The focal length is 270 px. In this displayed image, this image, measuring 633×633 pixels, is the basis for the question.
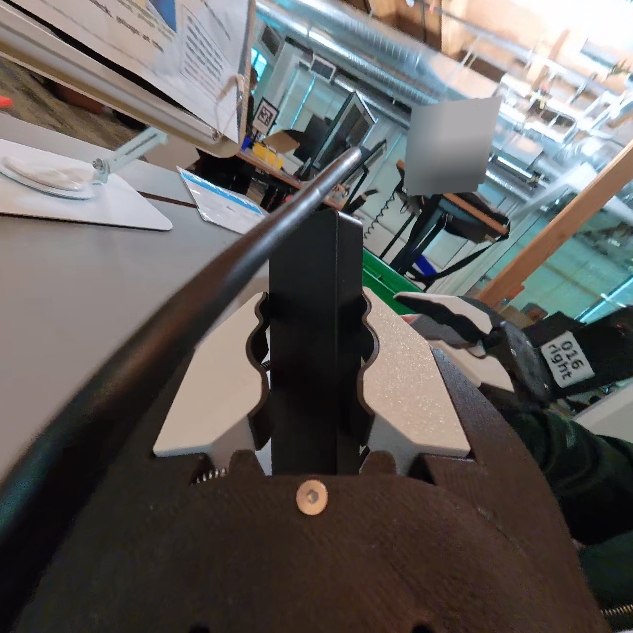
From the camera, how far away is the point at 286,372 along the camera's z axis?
0.403ft

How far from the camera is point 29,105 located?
2332mm

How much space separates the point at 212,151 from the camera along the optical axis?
0.340 meters

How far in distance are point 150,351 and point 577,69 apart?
15.792ft

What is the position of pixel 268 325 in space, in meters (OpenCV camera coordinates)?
(-0.023, 0.004, 0.128)

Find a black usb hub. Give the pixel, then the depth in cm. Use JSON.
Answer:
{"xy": [315, 308], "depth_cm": 11.4}

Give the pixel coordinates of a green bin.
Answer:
(387,277)

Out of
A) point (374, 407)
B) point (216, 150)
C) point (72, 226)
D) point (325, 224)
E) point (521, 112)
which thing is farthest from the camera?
point (521, 112)

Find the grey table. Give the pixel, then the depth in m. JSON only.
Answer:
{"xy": [85, 274], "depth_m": 0.228}

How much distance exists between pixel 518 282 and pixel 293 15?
247.34 inches

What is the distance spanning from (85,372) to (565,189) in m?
4.966

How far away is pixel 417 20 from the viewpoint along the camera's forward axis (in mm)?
3991

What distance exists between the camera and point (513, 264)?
2.434 m

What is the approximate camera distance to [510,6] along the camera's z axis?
9.667 feet

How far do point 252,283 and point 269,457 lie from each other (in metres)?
0.257

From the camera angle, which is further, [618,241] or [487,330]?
[618,241]

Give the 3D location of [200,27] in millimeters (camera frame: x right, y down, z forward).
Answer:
(-116, -290, 266)

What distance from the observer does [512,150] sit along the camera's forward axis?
4.201m

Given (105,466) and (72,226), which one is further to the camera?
(72,226)

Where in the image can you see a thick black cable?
(212, 291)

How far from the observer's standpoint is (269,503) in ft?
0.161
